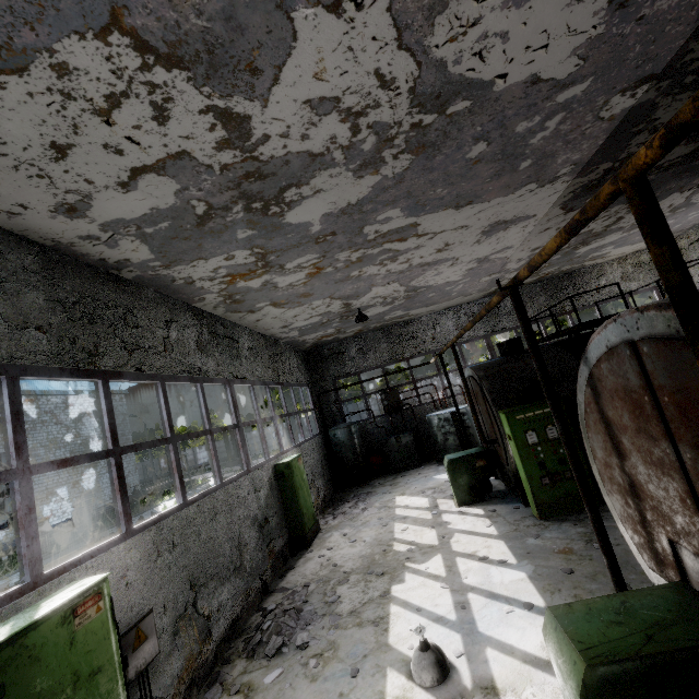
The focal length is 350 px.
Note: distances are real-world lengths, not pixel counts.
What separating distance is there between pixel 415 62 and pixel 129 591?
740 cm

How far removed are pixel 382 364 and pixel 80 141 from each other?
15163 mm

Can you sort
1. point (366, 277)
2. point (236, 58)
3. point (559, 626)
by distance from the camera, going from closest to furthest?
point (559, 626) < point (236, 58) < point (366, 277)

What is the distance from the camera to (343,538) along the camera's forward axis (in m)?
9.94

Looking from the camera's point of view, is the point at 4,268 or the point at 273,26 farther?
the point at 4,268

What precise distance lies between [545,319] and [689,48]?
1348cm

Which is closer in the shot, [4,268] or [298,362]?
[4,268]

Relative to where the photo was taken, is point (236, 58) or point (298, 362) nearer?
point (236, 58)

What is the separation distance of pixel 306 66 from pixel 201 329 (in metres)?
6.47

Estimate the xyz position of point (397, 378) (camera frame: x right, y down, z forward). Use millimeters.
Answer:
(6971, 4247, 51281)

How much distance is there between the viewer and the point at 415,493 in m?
12.4

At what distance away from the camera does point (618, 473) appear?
3945 mm

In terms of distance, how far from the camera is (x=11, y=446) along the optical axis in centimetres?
391

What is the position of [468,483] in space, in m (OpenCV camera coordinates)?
(3.38, 3.82, 9.98)

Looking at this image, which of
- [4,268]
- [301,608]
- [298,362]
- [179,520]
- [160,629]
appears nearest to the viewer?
[4,268]

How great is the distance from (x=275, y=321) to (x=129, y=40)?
356 inches

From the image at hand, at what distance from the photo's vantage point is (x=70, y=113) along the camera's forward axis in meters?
3.29

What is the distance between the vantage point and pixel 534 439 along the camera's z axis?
800 cm

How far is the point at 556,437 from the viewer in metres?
7.94

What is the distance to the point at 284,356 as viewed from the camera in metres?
14.6

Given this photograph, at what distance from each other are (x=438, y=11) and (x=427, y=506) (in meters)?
11.0

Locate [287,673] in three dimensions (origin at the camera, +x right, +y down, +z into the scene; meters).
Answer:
(-0.93, 4.86, 5.24)

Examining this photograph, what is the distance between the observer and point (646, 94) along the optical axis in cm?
534
